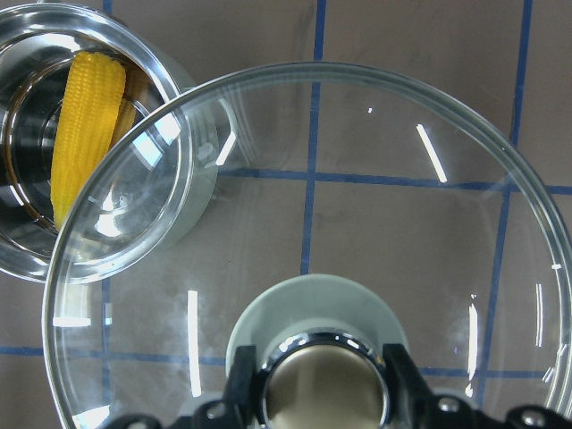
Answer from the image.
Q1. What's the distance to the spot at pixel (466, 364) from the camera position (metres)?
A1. about 0.507 m

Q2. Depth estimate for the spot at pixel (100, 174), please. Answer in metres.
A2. about 0.186 m

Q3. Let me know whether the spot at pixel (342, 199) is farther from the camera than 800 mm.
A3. nope

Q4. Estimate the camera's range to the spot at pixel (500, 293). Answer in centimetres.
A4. about 49.6 cm

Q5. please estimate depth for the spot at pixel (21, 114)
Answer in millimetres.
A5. about 427 mm

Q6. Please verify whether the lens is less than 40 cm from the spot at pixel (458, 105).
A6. yep

